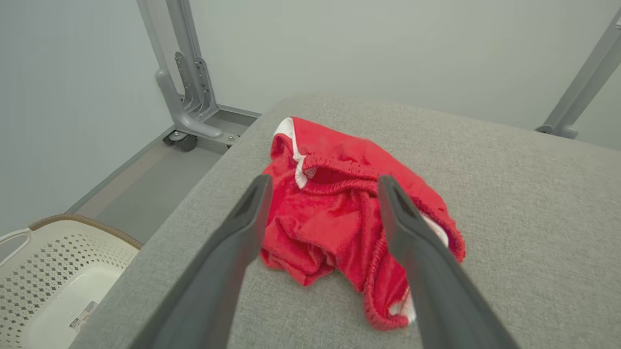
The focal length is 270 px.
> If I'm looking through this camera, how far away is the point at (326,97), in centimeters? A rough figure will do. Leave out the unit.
44
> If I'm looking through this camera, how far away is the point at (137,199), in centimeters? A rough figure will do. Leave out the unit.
74
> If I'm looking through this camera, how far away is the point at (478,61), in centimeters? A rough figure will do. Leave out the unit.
57
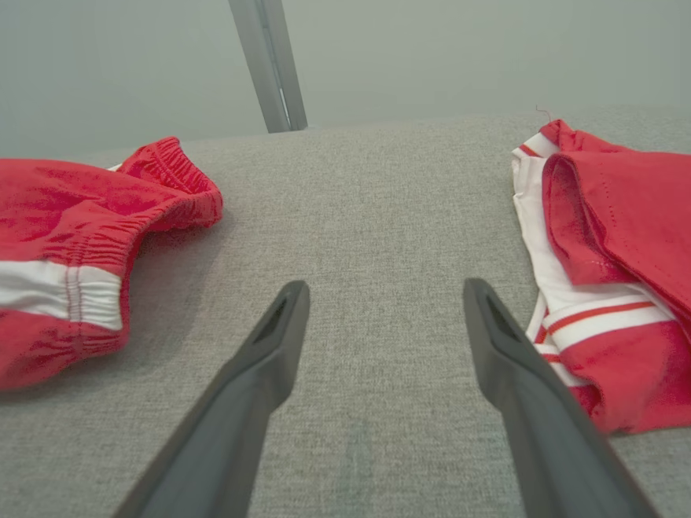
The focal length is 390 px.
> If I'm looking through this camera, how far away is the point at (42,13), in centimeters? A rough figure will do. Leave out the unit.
59
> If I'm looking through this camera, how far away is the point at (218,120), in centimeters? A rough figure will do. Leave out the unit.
68
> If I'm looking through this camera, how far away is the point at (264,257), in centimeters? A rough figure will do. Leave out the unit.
22
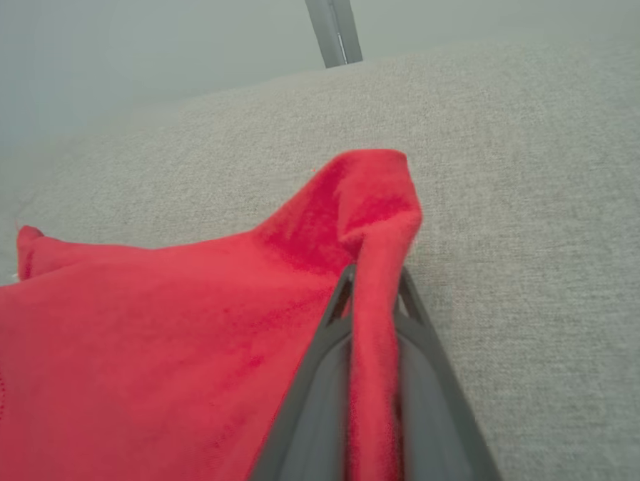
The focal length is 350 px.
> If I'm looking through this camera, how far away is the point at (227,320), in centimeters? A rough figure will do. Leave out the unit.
14
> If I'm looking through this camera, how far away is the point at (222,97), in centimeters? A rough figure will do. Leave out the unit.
39
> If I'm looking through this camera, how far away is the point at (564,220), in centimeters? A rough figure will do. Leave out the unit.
14
